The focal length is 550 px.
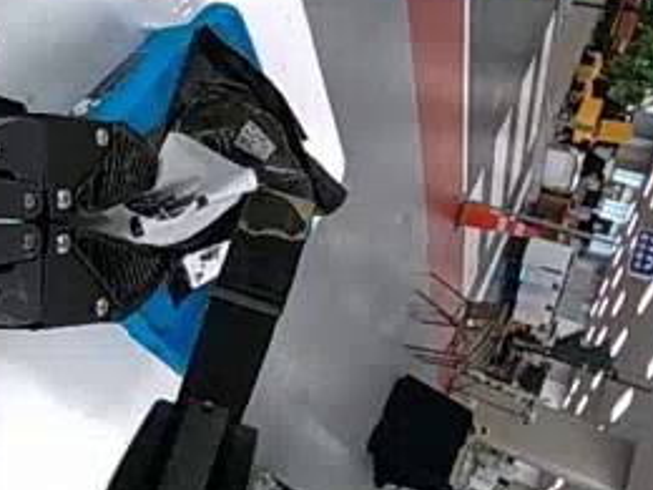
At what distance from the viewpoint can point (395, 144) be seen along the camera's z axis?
3.24 m

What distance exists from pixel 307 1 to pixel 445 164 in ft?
8.21

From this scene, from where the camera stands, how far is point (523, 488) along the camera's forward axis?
24.395ft

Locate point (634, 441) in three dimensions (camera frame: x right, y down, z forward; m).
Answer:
(3.860, 2.460, 6.781)

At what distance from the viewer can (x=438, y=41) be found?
3295 mm

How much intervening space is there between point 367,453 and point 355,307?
2.02 meters

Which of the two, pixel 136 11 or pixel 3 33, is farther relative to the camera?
pixel 136 11

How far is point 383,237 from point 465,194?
189.5 centimetres

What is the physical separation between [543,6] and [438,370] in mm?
4233

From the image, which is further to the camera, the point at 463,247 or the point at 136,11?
the point at 463,247

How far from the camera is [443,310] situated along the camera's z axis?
18.211 feet

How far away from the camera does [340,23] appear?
225.2 centimetres

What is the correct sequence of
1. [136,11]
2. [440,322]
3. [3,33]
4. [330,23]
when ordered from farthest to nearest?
[440,322]
[330,23]
[136,11]
[3,33]

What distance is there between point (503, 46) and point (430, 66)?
1705 mm

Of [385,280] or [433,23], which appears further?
[385,280]

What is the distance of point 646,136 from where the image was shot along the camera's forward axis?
29.682 ft

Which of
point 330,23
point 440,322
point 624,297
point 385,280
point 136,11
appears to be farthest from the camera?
point 624,297

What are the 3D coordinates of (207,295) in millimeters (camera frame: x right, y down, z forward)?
(-129, 54, 598)

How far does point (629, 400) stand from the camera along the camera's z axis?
7.02 m

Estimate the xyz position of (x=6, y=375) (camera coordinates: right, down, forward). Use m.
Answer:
(-0.256, 0.104, 0.443)

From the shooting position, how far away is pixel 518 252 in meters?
8.29

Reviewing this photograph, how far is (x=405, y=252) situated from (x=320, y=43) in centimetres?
217.9

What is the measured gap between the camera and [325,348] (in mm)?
3263
